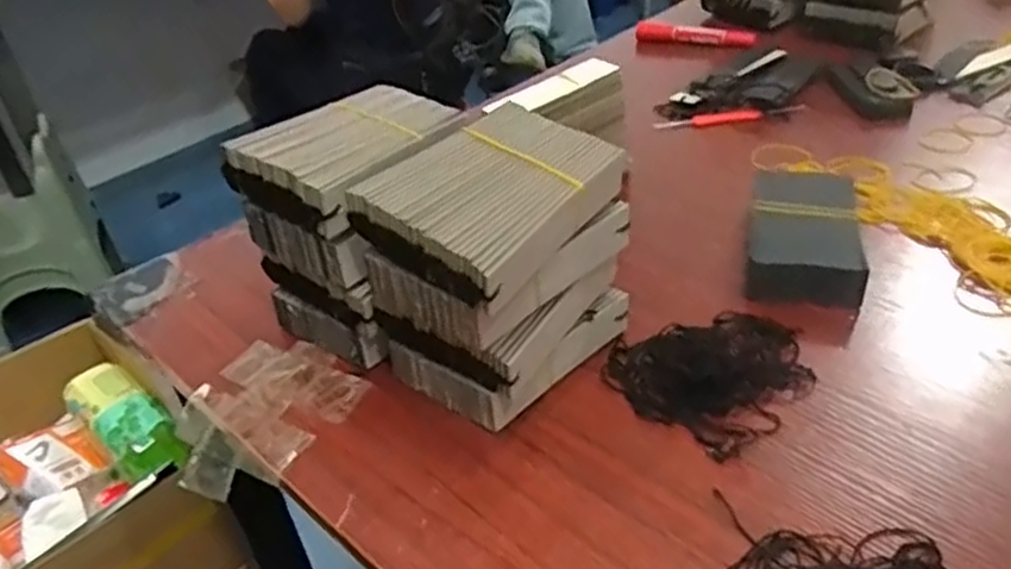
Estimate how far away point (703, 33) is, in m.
0.948
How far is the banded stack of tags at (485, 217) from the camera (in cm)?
47.2
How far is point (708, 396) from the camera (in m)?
0.507
